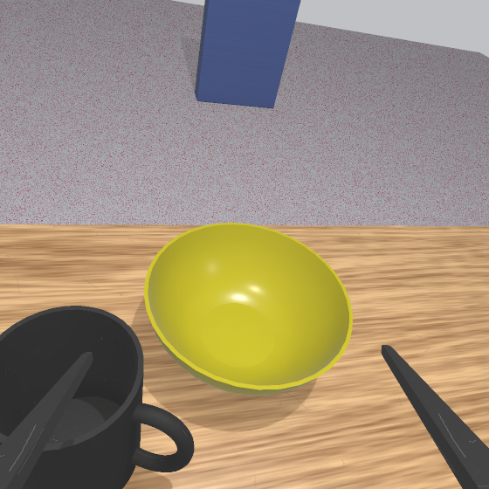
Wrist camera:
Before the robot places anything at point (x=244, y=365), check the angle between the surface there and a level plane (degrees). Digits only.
5
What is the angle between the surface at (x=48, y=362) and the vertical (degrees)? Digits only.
0
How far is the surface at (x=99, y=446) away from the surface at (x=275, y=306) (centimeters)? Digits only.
23.2
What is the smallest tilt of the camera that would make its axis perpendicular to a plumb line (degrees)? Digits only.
41
